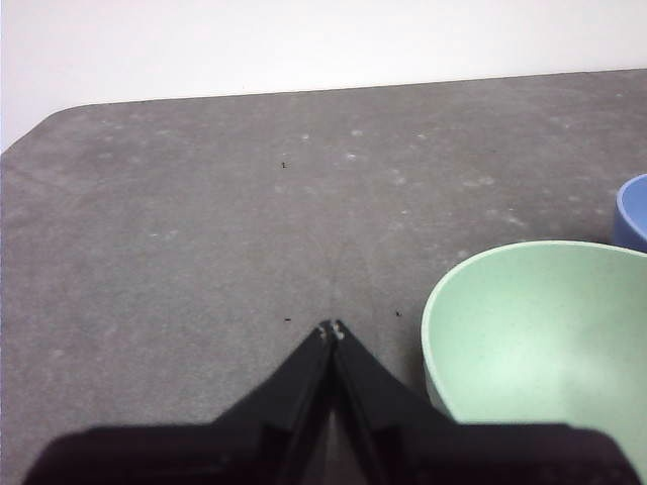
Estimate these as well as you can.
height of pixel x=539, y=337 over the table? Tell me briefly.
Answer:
Its height is 1.1 in.
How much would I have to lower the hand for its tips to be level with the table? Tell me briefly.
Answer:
The tips are 4.8 in up.
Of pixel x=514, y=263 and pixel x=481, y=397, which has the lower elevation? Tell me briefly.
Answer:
It's pixel x=481, y=397.
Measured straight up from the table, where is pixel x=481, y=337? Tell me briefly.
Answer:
Its height is 1.4 in.
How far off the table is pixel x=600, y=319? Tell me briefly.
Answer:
It's 1.6 in up.
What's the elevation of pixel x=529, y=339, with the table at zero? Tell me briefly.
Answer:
Its height is 1.1 in.
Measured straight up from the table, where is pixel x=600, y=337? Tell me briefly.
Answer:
Its height is 1.3 in.
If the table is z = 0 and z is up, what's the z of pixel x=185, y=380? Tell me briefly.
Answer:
Its height is 0.0 in.
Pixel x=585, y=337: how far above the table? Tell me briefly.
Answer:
It's 1.2 in up.
